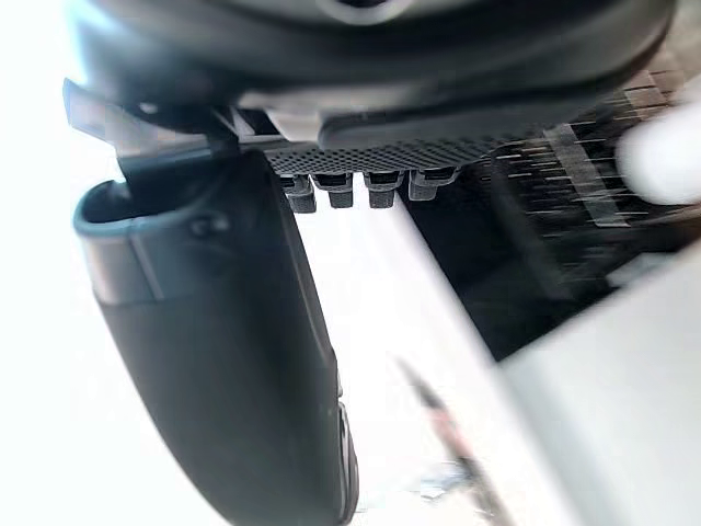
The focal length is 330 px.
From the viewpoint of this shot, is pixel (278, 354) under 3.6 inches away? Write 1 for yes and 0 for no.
1

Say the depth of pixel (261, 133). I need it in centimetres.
About 6.1 centimetres.

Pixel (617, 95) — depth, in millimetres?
About 348 millimetres.

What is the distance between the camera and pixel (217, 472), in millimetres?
About 62 millimetres.

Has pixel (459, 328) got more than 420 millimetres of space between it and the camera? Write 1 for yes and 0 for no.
0

